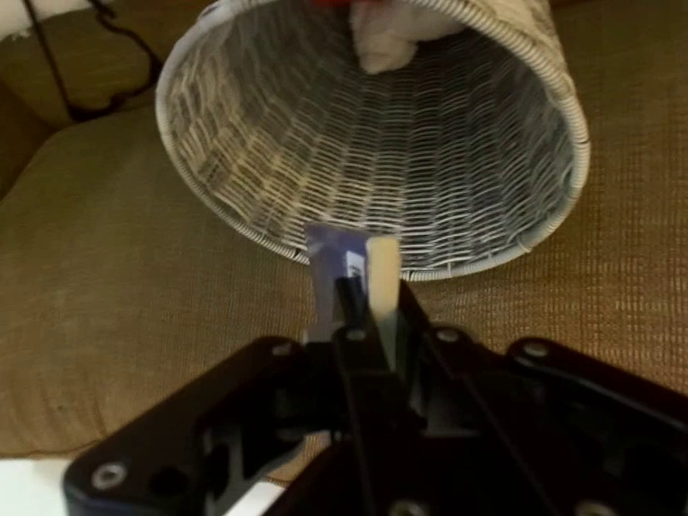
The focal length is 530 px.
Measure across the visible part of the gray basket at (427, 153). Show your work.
Physical size ≈ 26.1 cm
Edges: (163, 140), (588, 140)
Apparent size = 588 - 163 = 425 px
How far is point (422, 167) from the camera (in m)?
0.488
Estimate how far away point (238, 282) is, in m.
0.528
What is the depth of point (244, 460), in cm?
11.4
